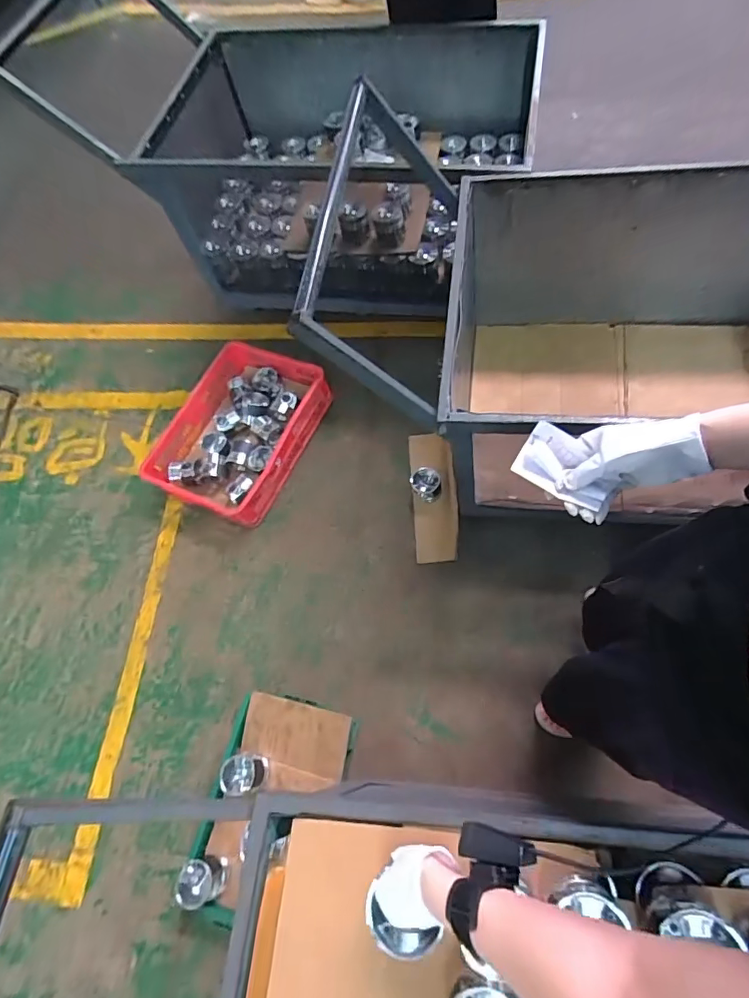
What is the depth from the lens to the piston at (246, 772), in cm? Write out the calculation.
Edge pixels: (219, 775), (268, 775)
Actual size across the line of sight ≈ 13.1 cm
Size in pixels = 268 - 219 = 49 px
Focal length ≈ 470 px
Distance = focal length × actual size / size in pixels = 470 × 13.1 / 49 = 125.7 cm
